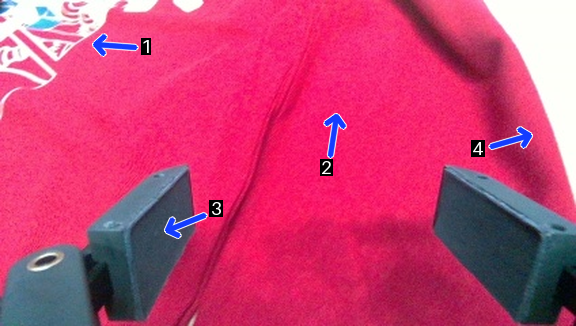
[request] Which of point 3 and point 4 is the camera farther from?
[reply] point 4
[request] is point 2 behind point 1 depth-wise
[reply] No.
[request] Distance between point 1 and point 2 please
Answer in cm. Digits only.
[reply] 16.3
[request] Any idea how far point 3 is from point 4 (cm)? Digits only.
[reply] 14.7
